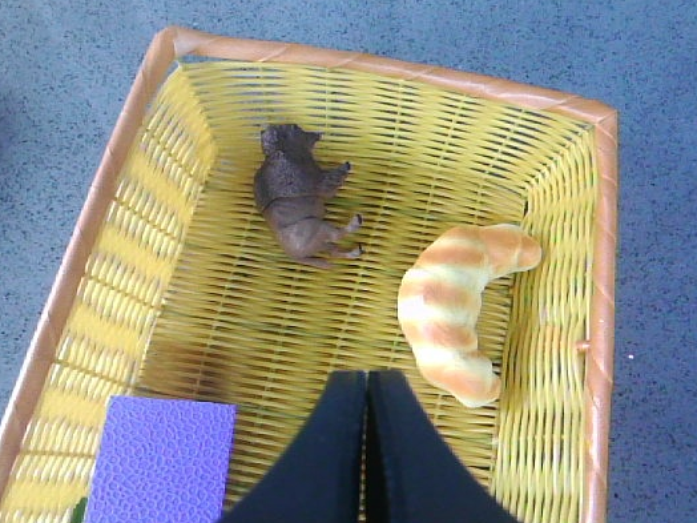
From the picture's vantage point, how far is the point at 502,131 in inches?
15.98

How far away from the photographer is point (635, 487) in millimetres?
384

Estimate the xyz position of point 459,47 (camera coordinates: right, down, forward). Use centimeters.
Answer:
(8.3, -16.0, 48.8)

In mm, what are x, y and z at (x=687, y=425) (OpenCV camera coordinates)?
(206, 99, 397)

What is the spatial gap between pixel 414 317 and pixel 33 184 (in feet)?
0.890

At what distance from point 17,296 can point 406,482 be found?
1.317ft

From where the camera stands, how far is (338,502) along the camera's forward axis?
0.072 m

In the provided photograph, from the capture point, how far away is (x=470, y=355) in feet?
1.197

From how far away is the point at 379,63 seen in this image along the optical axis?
15.52 inches

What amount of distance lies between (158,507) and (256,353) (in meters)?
0.110

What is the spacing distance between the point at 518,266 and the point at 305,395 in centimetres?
14.9

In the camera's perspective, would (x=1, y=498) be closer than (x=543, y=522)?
Yes

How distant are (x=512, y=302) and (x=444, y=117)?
0.403 feet

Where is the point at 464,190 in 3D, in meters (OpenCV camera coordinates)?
(0.078, -0.047, 0.434)

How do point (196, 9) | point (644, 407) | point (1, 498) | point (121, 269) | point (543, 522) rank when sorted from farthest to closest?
point (196, 9)
point (644, 407)
point (121, 269)
point (543, 522)
point (1, 498)

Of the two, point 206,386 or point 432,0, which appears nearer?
point 206,386

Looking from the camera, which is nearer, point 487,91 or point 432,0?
point 487,91

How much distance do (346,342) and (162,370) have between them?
0.109m

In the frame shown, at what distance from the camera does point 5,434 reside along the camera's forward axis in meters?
0.314

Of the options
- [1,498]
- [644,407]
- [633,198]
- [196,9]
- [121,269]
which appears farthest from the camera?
[196,9]

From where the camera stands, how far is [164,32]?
39.3cm

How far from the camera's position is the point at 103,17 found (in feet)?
1.616

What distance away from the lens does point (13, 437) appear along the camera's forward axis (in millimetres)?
316
